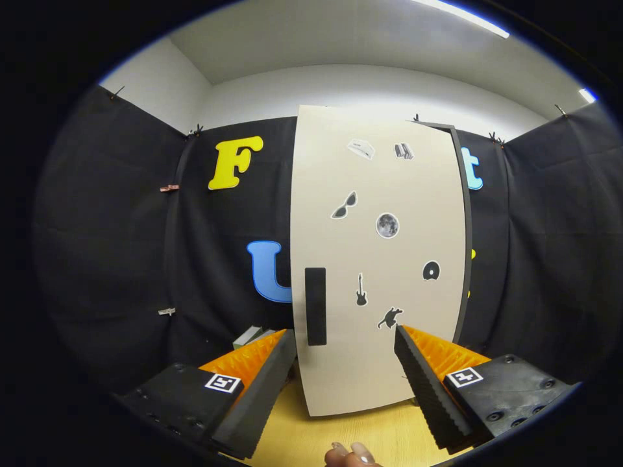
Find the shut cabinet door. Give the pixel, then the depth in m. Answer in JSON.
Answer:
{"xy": [376, 259], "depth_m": 0.333}

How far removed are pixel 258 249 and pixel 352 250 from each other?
67.2cm

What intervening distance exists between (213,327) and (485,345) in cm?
155.4

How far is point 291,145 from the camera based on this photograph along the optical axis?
0.973 meters

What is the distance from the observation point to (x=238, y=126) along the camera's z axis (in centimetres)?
103.1

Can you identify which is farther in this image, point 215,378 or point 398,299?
point 398,299

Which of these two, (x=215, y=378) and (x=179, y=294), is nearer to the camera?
(x=215, y=378)

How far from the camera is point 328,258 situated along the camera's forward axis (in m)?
0.323

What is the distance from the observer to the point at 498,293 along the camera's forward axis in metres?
0.788

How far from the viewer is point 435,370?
2.70 inches

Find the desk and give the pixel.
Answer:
[337,434]

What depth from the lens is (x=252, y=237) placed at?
93.6 cm

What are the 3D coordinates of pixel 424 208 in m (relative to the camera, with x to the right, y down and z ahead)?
(0.203, -0.055, 0.347)

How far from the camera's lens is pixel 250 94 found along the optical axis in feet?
3.614

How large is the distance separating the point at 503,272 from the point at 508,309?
0.826ft

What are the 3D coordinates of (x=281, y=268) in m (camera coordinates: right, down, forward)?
(-0.131, 0.171, 0.908)

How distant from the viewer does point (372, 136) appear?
1.128 ft

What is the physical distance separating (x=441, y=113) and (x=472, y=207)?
0.710 meters

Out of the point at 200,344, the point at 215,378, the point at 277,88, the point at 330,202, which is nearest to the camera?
the point at 215,378
